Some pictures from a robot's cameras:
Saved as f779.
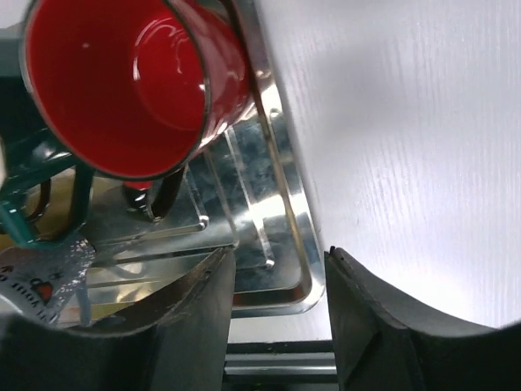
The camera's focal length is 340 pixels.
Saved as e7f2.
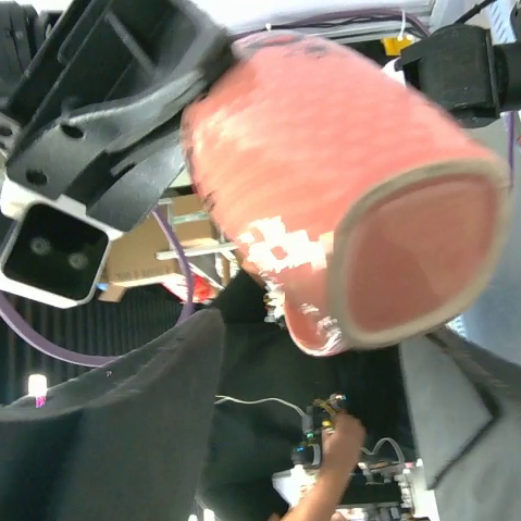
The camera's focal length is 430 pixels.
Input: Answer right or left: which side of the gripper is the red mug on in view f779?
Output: Left.
